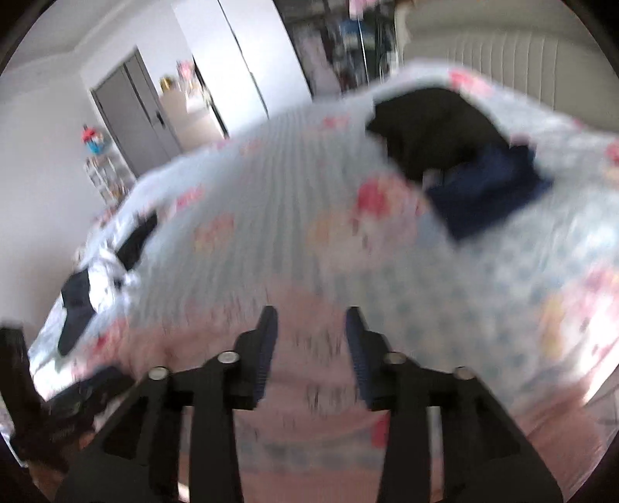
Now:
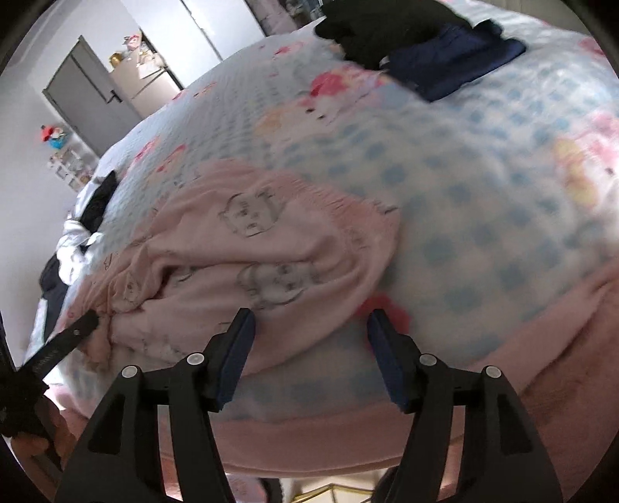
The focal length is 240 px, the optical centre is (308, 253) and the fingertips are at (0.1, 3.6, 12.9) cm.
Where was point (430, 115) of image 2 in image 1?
[454, 264]
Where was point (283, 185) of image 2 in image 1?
[331, 324]
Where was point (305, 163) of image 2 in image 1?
[351, 302]
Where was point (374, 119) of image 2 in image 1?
[410, 262]
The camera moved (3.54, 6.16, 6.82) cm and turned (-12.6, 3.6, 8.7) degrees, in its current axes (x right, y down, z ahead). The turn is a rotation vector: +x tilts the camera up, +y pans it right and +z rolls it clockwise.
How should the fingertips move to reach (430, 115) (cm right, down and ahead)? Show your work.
Same point in image 1: (454, 264)
Lens distortion: too large to triangulate
Depth: about 16.7 cm
Right of the camera: about 10.9 cm
Down from the camera: about -12.3 cm
Offset = (right, down, depth) - fingertips = (10.9, -12.3, 16.7) - (0.1, 3.6, 12.9) = (10.8, -15.9, 3.8) cm
Between the fingers? no
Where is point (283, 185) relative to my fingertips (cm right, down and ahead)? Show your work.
Same point in image 1: (331, 324)
Lens distortion: too large to triangulate
Depth: about 14.3 cm
Right of the camera = (x - centre x) * depth / focal length = (283 - 308) * 14.3 / 240 = -1.5 cm
Down from the camera = (y - centre y) * depth / focal length = (185 - 253) * 14.3 / 240 = -4.1 cm
Offset = (right, down, depth) - fingertips = (-1.5, -4.1, 14.3) - (0.1, 3.6, 12.9) = (-1.6, -7.7, 1.4) cm
Between the fingers? no
